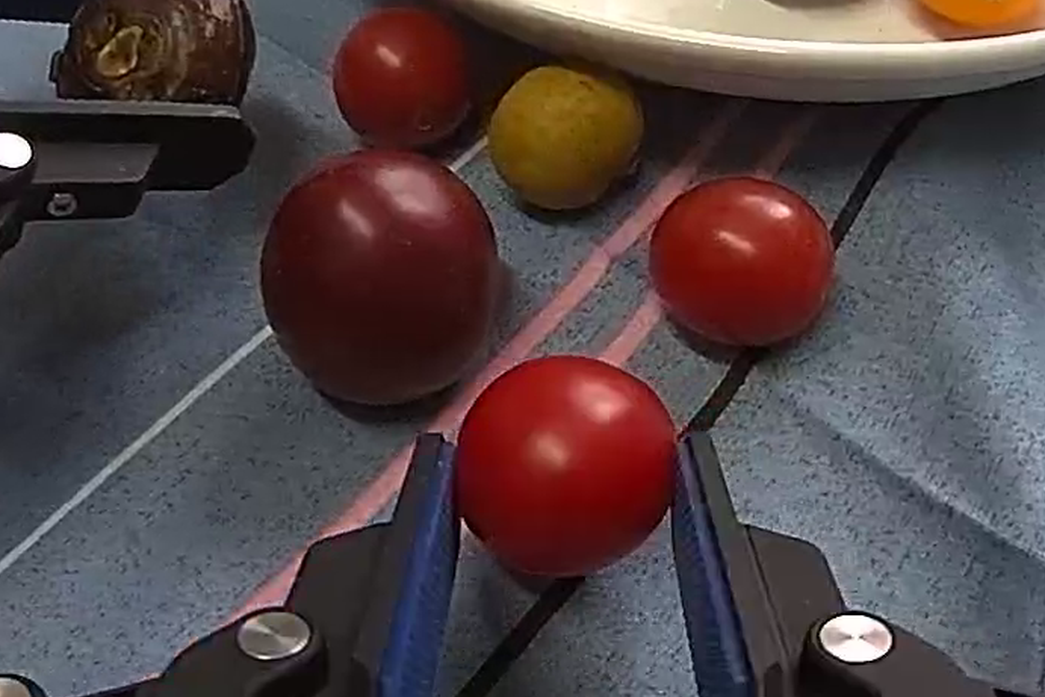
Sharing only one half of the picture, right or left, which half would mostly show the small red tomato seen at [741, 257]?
right

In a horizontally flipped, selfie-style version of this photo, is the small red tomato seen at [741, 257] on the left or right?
left

